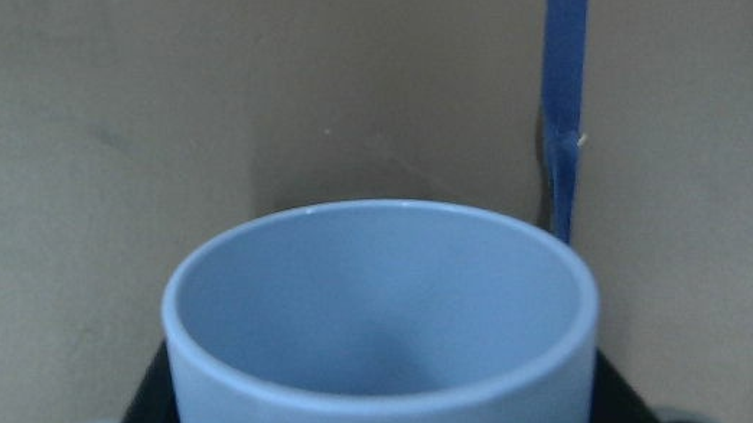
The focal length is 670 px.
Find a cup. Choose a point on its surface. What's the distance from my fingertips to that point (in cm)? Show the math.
Where the fingertips would meet: at (370, 357), depth ≈ 16.0 cm
Cup: at (351, 329), depth ≈ 15.5 cm
Forward = object depth - fingertip depth = 15.5 - 16.0 = -0.5 cm
Right of the fingertips ≈ -0.5 cm
Down from the fingertips ≈ -0.8 cm
Straight-line distance = √(forward² + right² + down²) = √((-0.5)² + (-0.5)² + (-0.8)²) = 1.1 cm
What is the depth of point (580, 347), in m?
0.135
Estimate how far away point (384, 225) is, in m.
0.155
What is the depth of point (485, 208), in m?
0.164
